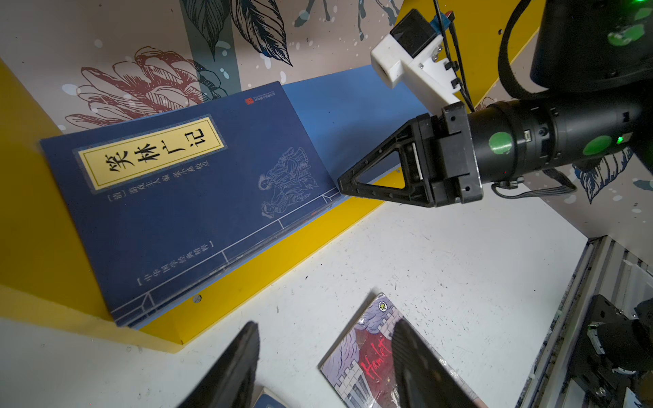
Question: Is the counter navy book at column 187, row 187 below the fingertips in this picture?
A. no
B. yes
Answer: A

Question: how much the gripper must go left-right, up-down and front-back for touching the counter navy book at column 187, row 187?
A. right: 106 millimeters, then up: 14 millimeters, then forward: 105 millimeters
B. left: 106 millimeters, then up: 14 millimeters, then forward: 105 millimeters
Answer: B

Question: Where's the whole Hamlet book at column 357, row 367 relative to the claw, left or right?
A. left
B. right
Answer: B

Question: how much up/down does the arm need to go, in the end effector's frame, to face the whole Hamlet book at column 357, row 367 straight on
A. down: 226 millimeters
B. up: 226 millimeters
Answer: A

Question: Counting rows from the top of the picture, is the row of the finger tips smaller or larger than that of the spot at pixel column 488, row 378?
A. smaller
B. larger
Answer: A

